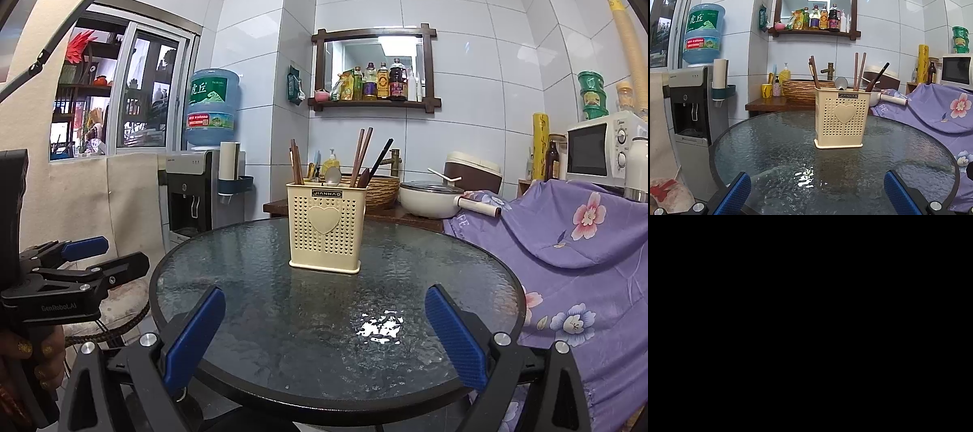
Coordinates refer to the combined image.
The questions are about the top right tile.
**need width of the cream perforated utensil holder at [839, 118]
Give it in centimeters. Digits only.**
13.6

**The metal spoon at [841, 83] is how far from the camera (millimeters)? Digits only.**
447

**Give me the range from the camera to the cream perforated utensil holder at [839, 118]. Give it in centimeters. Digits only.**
41.8

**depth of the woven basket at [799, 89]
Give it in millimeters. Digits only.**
988

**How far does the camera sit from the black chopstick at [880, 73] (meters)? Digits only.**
0.400

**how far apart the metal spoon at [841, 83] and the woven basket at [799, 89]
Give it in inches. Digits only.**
22.7

